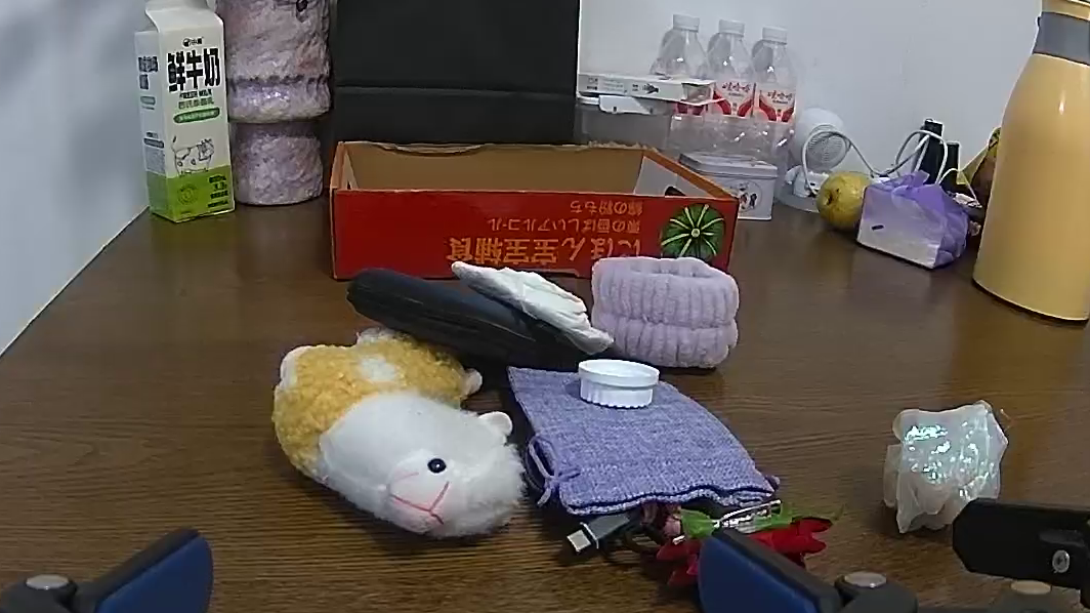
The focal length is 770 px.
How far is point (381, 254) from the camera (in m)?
0.574
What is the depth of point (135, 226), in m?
0.719
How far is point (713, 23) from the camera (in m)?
0.852
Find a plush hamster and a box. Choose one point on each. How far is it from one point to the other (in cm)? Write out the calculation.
Plush hamster: at (371, 420), depth ≈ 30.0 cm
Box: at (406, 207), depth ≈ 55.8 cm
Offset across the image ≈ 13.2 cm
Depth offset = 55.8 - 30.0 = 25.8 cm
Distance = sqrt(offset across the image^2 + depth offset^2) = sqrt(13.2^2 + 25.8^2) = 29.0 cm
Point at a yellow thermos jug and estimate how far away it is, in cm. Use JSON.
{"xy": [1065, 137], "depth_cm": 51.6}
